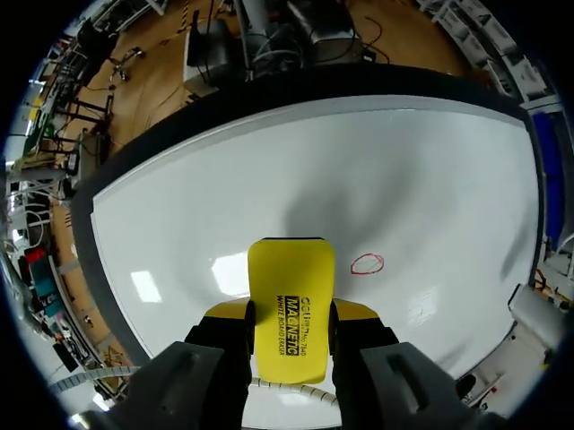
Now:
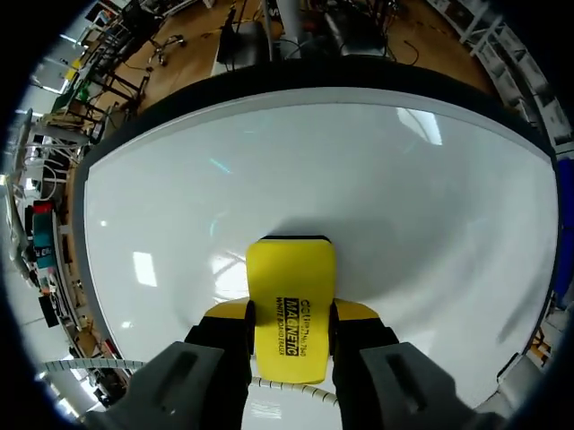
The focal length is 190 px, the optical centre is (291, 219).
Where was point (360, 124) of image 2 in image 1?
[386, 127]
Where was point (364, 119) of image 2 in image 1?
[388, 122]
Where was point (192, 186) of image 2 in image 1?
[254, 193]
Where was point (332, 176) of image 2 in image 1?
[374, 169]
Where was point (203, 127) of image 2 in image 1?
[250, 136]
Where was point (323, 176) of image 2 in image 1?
[369, 170]
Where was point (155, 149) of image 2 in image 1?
[192, 162]
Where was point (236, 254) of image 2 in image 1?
hidden
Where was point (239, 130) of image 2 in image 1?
[292, 137]
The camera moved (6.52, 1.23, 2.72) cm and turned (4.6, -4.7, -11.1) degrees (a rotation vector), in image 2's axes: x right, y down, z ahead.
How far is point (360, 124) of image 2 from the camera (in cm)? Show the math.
Match in image 1: (386, 127)
Lens distortion: too large to triangulate
Depth by eye ≈ 11.5 cm
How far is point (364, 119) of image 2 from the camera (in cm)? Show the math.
Match in image 1: (388, 122)
Lens distortion: too large to triangulate
Depth by eye ≈ 11.5 cm
